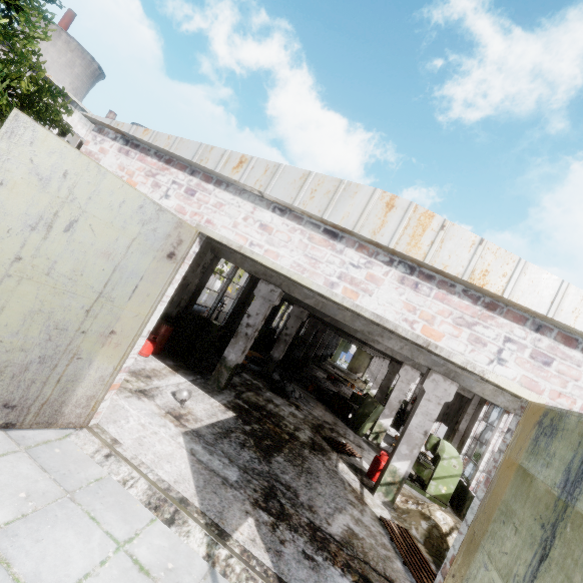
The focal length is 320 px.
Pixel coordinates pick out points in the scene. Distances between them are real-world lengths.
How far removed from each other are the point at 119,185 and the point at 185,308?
871 cm

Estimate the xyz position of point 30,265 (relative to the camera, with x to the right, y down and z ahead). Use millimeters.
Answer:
(-3296, -330, 3966)

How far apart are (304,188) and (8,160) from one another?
3.74 meters

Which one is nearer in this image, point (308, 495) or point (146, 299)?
point (146, 299)

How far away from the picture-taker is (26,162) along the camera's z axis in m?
3.57

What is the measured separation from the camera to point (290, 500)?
6758 millimetres

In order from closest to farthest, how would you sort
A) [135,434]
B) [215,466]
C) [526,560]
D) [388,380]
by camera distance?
1. [526,560]
2. [135,434]
3. [215,466]
4. [388,380]

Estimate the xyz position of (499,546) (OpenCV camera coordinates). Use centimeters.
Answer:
(207, 254, 332)

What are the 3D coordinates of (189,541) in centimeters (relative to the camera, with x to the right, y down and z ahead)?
(-142, 347, 453)

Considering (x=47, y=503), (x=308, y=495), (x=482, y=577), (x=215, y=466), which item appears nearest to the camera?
(x=482, y=577)

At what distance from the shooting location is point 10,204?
3.60 metres

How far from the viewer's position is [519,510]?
329cm

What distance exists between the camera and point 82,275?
447 cm

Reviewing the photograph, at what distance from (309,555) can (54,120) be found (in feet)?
38.1

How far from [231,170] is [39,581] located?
5616 mm

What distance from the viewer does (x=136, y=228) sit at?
188 inches

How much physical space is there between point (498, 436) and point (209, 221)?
12461mm

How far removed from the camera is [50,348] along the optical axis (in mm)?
4510

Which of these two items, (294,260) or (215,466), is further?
(215,466)

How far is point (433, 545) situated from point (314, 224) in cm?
848

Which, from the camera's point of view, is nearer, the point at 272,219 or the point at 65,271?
the point at 65,271

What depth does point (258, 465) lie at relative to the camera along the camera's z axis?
24.3 feet

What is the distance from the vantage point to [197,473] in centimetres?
592
